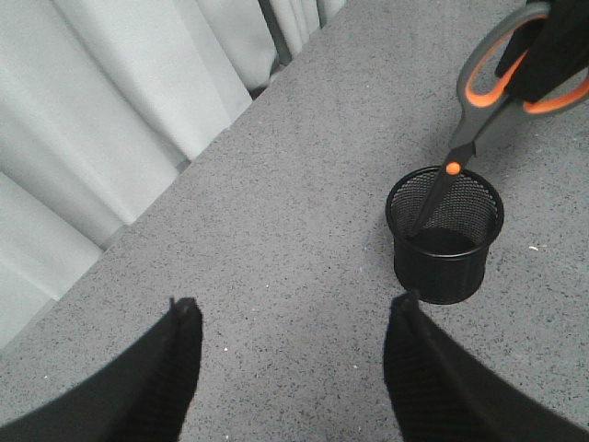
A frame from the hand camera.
From the lens, pixel x=330, y=186 is about fifty-two centimetres away.
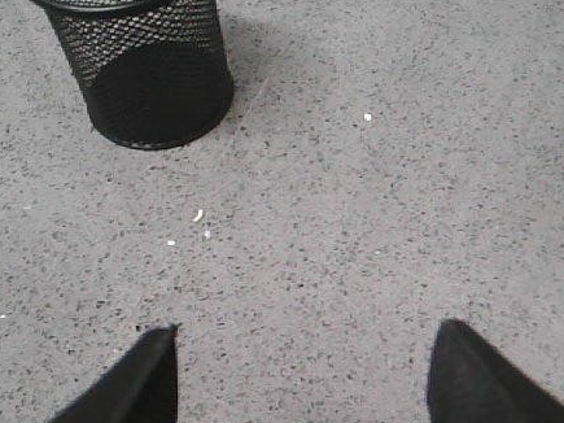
From the lens, pixel x=529, y=415 is about eight centimetres away.
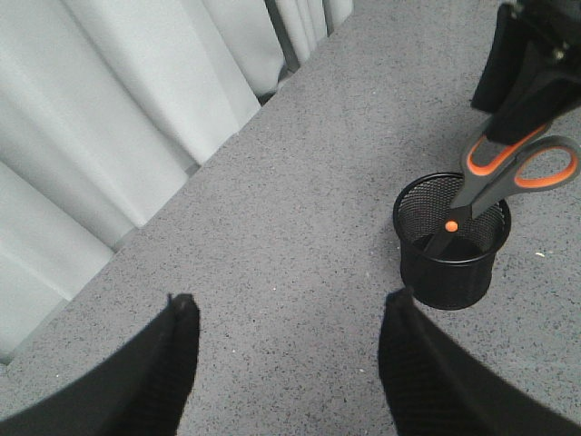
From the lens, pixel x=482, y=395 is about seven centimetres away.
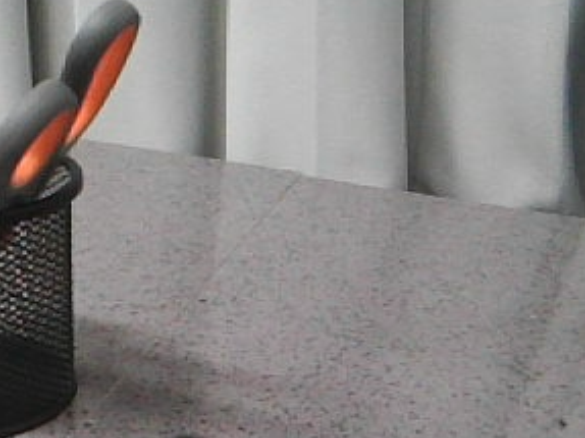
From the lens, pixel x=516, y=375 is about forty-six centimetres away.
